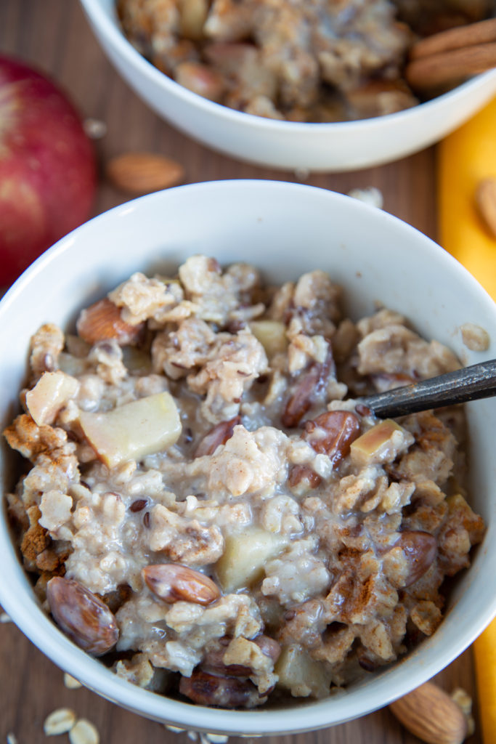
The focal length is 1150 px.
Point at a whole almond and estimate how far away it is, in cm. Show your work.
Pixel: (82, 615)
Opposite edges: (50, 580), (111, 648)
Apparent size = √((111 - 50)² + (648 - 580)²) = 91 px
True size ≈ 2.2 cm
Depth = focal length · true size / apparent size = 1150 · 2.2 / 91 = 27.8 cm
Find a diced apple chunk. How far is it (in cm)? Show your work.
Pixel: (133, 429)
Opposite edges: (88, 440), (179, 416)
Apparent size = √((179 - 88)² + (440 - 416)²) = 94 px
True size ≈ 2.4 cm
Depth = focal length · true size / apparent size = 1150 · 2.4 / 94 = 29.4 cm
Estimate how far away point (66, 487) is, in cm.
28.9
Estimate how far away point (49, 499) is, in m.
0.285
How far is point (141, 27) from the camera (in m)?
0.383
